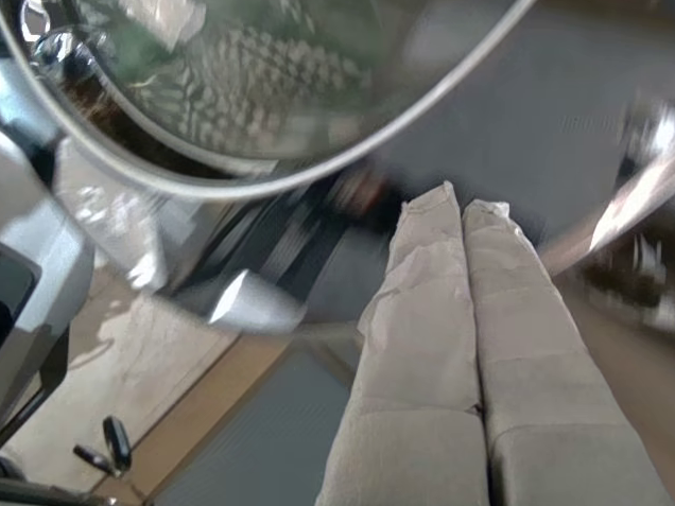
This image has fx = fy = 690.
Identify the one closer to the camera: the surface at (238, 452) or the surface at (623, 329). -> the surface at (623, 329)
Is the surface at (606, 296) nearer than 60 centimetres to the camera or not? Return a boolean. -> false
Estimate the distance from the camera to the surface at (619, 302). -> 113 centimetres
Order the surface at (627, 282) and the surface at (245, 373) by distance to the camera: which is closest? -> the surface at (627, 282)
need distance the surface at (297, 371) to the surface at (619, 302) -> 65 centimetres
